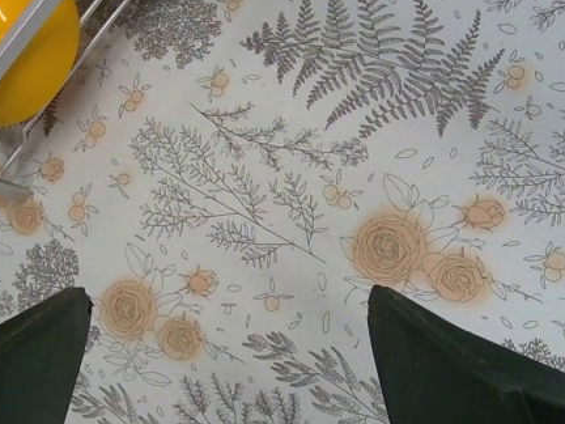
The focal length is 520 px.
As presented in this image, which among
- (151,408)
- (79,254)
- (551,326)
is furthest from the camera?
(79,254)

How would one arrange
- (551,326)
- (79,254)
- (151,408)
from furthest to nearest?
(79,254) > (151,408) > (551,326)

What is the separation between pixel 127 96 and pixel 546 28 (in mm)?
262

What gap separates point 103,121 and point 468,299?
0.858ft

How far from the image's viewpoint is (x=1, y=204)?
35.9cm

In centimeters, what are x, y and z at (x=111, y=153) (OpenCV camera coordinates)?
(-11.8, -4.0, 34.8)

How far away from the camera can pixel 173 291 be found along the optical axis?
12.88 inches

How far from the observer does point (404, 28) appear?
0.325 m

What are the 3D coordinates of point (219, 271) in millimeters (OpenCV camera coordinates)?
(-41, 38, 324)

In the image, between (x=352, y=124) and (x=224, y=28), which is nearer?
(x=352, y=124)

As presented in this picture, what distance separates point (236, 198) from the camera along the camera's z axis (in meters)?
0.328

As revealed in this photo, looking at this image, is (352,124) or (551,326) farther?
(352,124)

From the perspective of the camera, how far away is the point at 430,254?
304 mm

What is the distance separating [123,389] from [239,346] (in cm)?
8.5

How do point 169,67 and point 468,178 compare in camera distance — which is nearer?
point 468,178

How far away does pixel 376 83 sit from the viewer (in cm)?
32.3

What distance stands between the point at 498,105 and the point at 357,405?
191mm

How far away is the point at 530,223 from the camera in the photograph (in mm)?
297

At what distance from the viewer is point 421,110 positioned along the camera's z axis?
0.316m

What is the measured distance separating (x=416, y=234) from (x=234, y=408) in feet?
0.498

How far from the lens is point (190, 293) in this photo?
0.325 metres

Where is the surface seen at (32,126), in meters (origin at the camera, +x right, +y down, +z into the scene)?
(-0.182, -0.062, 0.358)

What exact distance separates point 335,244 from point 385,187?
0.044m
